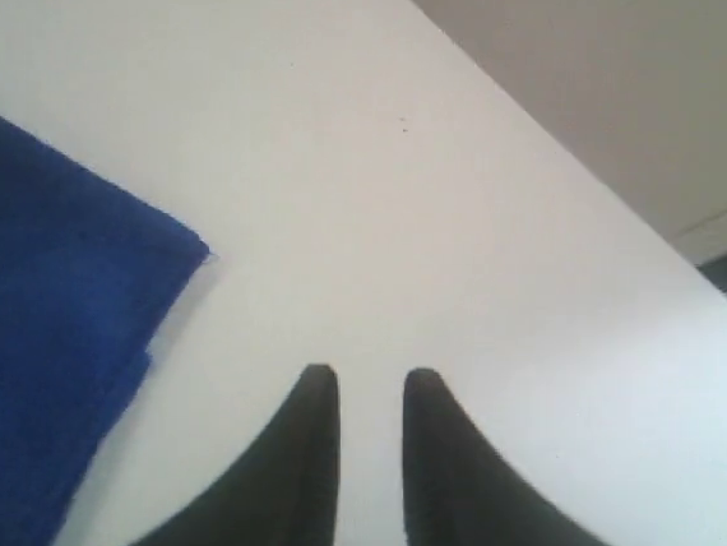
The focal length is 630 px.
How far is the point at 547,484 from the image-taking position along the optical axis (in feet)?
0.875

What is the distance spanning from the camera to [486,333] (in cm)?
28.6

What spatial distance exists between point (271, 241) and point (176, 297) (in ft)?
0.153

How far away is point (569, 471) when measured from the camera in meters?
0.276

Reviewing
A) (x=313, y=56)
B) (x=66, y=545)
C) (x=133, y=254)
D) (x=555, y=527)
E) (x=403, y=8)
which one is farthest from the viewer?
(x=403, y=8)

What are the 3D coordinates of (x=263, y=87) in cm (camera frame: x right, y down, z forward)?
(-4.4, -8.1, 27.3)

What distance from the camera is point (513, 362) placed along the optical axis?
0.940 feet

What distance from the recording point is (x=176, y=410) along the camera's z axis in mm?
200

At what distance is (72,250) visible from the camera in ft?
0.631

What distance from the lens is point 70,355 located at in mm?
181

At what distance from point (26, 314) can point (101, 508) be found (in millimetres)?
58

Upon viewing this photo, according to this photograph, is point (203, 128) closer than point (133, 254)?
No

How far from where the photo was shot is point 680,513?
0.301 m

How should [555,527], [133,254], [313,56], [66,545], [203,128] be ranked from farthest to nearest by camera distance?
[313,56], [203,128], [133,254], [66,545], [555,527]

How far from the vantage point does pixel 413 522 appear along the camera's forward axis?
102mm

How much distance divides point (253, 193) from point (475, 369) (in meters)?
0.120

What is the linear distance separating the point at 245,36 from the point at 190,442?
0.582 ft

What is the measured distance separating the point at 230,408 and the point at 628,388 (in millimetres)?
211

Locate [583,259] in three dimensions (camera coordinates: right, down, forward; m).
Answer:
(0.123, -0.008, 0.351)

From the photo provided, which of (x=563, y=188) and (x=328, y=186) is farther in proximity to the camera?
(x=563, y=188)

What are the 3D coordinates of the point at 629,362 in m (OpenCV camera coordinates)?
(0.139, 0.047, 0.332)

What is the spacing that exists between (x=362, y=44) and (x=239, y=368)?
19.1cm

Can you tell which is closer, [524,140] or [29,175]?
[29,175]
